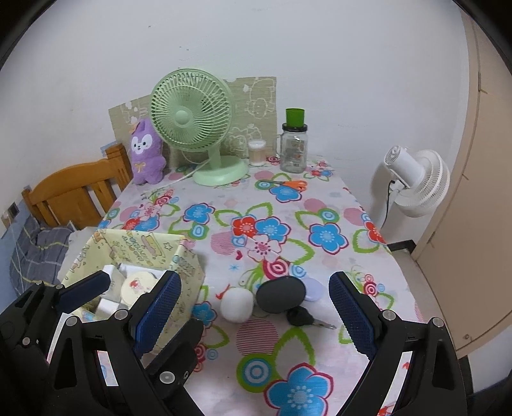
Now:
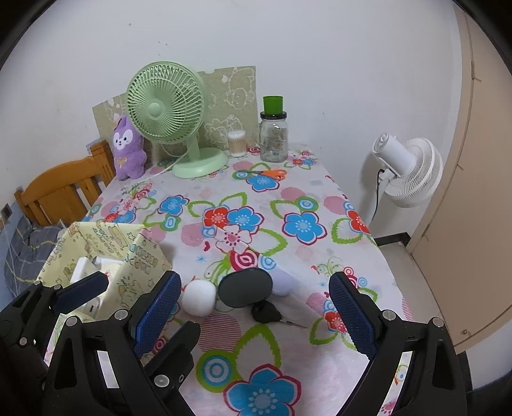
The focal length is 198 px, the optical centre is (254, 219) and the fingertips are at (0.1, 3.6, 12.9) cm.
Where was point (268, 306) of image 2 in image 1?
[302, 310]
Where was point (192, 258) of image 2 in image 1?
[225, 267]
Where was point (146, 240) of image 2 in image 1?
[186, 250]
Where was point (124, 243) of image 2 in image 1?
[159, 252]
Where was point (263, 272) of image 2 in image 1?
[296, 280]
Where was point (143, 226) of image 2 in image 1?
[182, 237]
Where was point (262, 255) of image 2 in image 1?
[292, 264]
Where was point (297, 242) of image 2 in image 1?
[322, 251]
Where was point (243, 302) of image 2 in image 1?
[279, 308]
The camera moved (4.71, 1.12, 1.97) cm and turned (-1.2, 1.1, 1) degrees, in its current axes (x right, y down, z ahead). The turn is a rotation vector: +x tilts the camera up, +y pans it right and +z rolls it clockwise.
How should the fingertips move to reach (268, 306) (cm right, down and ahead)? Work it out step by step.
In image 1: (302, 310)
Lens distortion: too large to triangulate
Estimated depth: about 23.9 cm
Right of the camera: about 1.9 cm
Down from the camera: about 11.3 cm
Offset = (right, down, depth) - fingertips = (1.9, 11.3, 23.9) - (0.1, 3.6, 12.9) = (1.8, 7.7, 11.0) cm
Would closing now pinch that exact spot? no
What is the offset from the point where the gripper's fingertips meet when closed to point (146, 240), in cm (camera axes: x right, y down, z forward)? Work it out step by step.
In image 1: (186, 250)
Lens distortion: too large to triangulate
Estimated depth: about 22.9 cm
Right of the camera: about -14.1 cm
Down from the camera: about 2.7 cm
Offset = (right, down, depth) - fingertips = (-14.1, 2.7, 22.9) - (0.1, 3.6, 12.9) = (-14.2, -0.9, 10.0) cm
Would closing now pinch that exact spot? no
